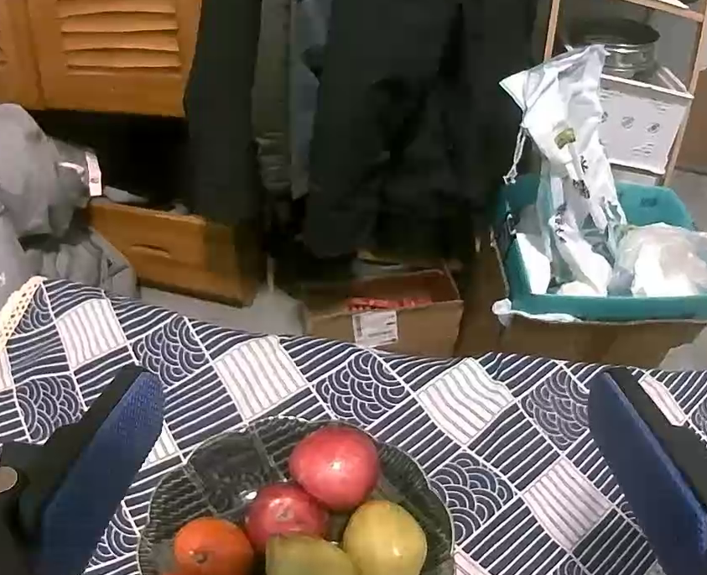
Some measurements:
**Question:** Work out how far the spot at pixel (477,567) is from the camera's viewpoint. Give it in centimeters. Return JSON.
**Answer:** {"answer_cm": 36.4}

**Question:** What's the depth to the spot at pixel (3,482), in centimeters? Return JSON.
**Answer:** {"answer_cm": 6.9}

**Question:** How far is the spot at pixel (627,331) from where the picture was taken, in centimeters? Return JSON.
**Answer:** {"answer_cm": 67.0}

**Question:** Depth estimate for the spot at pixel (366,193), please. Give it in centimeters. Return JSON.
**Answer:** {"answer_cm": 68.4}

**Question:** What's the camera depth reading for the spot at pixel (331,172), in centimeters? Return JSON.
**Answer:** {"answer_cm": 64.7}

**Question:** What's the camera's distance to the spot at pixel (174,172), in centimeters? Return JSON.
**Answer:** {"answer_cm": 98.1}

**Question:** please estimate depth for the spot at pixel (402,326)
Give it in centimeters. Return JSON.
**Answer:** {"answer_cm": 87.8}

